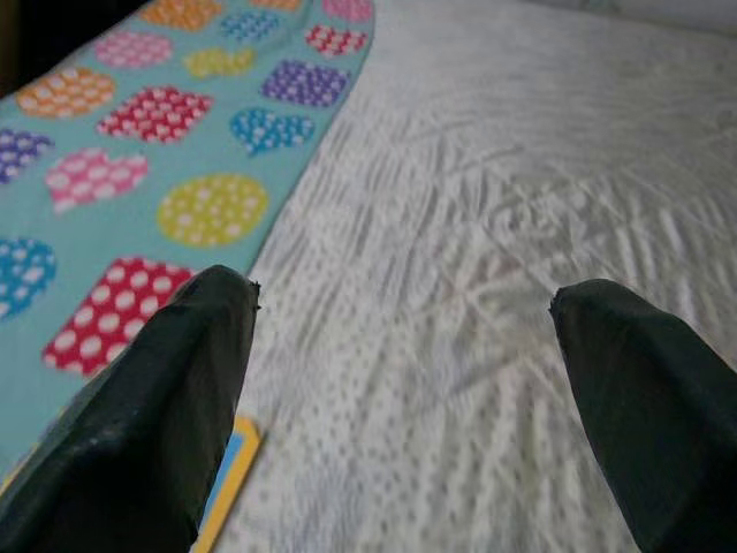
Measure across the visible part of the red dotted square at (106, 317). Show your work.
Actual size ≈ 13.9 cm
Endpoints: (59, 369), (158, 262)
Size in the image = √((158 − 59)² + (369 − 262)²) = 146 px
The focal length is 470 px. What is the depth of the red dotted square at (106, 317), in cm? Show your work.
Distance from the camera = focal length × actual size / size in the image = 470 × 13.9 / 146 = 44.7 cm
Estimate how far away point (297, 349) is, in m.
0.458
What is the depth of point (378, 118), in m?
0.737
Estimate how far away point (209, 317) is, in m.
0.074
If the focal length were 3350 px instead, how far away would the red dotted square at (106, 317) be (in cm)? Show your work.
Distance from the camera = focal length × actual size / size in the image = 3350 × 13.9 / 146 = 318.9 cm
